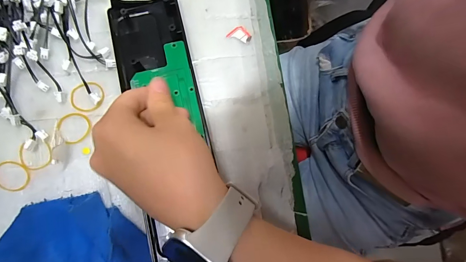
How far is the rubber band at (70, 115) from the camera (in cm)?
24.7
